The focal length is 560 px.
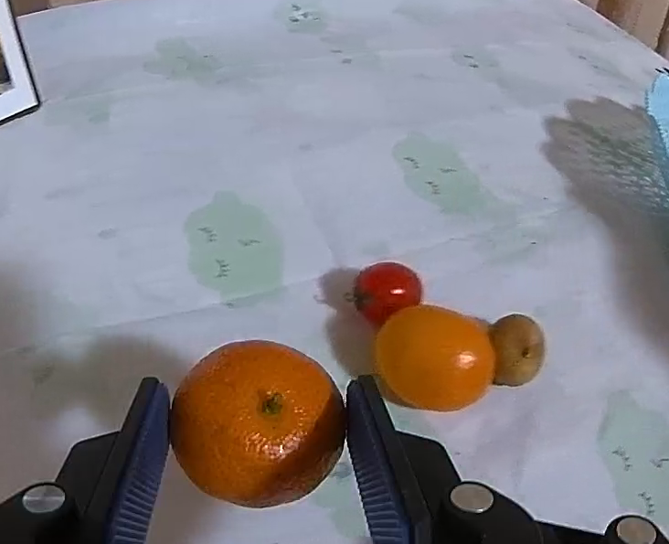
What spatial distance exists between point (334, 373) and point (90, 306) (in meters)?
0.105

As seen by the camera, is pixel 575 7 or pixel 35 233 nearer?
pixel 35 233

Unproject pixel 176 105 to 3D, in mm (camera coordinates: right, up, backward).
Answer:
(-96, 103, -328)

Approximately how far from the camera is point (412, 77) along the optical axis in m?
0.382

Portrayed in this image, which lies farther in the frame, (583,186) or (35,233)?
(583,186)

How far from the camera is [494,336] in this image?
0.702 feet

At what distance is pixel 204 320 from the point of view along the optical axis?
0.224 meters

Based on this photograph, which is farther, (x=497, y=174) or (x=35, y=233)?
(x=497, y=174)

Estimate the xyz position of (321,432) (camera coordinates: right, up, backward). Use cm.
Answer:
(-0.2, -3.4, -11.6)

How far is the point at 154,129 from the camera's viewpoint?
0.309 metres

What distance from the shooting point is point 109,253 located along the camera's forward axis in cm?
24.1

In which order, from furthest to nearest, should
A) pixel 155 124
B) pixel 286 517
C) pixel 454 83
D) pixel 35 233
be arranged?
pixel 454 83 > pixel 155 124 > pixel 35 233 > pixel 286 517

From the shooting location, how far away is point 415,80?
378 mm

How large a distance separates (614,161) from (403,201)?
0.170 metres

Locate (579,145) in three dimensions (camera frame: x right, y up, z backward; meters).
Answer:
(0.168, 0.082, -0.350)

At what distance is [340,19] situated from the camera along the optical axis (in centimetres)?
43.5

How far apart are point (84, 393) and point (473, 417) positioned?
148 millimetres

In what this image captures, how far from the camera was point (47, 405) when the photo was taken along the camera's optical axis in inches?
7.33

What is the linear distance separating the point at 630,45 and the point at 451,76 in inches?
11.13

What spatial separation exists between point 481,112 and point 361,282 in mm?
196

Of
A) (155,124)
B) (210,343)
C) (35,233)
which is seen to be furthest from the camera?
(155,124)

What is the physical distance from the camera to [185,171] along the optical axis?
0.286m

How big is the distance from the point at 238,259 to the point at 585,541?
0.200m
